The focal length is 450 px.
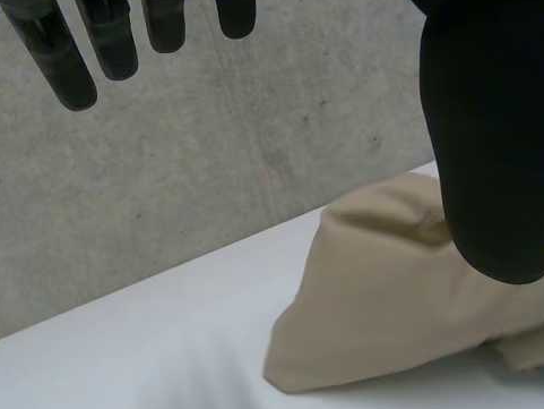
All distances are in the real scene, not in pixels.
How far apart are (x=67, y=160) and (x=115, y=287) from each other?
8.39 inches

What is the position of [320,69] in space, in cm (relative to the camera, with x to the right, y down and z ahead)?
(7.9, -22.2, 73.8)

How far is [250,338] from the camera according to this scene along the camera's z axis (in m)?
0.54

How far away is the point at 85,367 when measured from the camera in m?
0.54

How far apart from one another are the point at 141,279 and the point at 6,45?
391 millimetres

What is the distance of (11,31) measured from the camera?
0.58m

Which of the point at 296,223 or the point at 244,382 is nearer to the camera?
the point at 244,382

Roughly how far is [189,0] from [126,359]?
510mm

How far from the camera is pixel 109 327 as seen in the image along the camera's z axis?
1.985ft

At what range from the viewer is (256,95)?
712mm

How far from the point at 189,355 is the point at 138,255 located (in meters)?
0.23

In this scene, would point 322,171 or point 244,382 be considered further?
point 322,171

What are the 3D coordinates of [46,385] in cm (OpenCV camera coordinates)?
(-27.6, 22.2, 52.6)

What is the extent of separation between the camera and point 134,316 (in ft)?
2.03

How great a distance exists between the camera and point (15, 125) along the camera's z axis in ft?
2.00

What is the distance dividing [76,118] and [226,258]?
30.8cm

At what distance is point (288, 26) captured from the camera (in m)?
0.71

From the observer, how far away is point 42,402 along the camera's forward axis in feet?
1.65

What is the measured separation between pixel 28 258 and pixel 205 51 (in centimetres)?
41.2

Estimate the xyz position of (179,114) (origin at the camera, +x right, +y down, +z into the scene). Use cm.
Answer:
(-14.4, -13.8, 67.9)

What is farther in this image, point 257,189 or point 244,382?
point 257,189
